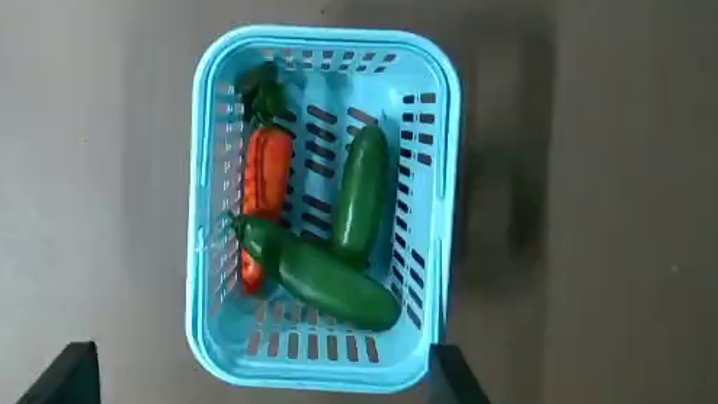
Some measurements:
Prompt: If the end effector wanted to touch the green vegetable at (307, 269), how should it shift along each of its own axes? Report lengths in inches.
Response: It's 0.6 inches to the right, 3.6 inches down and 13.6 inches forward in the gripper's frame.

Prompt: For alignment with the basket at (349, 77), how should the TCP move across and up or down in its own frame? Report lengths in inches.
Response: Aligning the claw with the basket at (349, 77) in the gripper's own frame takes 2.3 inches to the right and 3.2 inches up.

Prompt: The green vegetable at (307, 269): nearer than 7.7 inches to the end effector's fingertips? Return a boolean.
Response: false

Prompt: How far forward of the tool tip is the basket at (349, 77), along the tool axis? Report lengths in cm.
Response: 42.2 centimeters from the fingertips.

